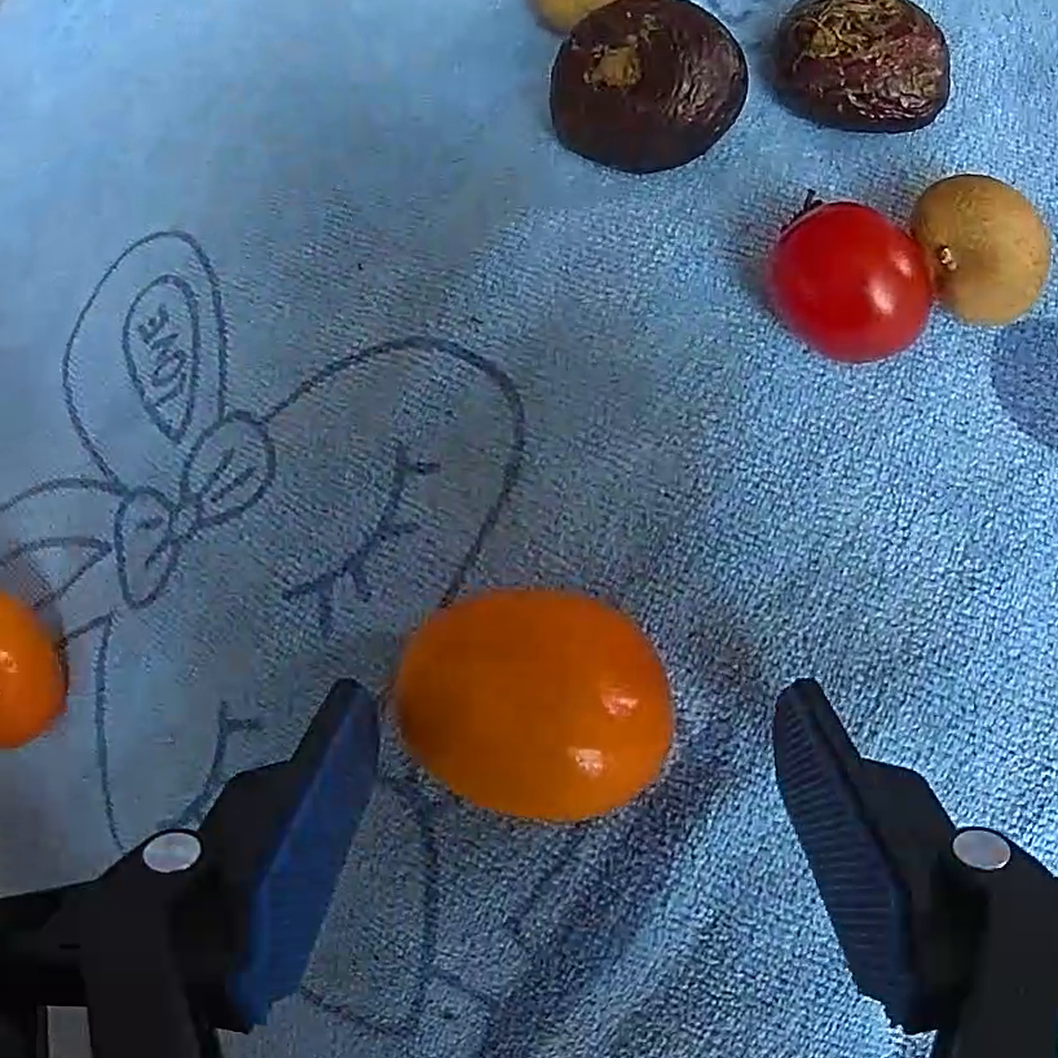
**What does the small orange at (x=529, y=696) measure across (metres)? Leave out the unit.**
0.044

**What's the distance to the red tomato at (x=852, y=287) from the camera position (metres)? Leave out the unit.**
0.121

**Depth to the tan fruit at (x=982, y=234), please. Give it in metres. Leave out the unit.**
0.116

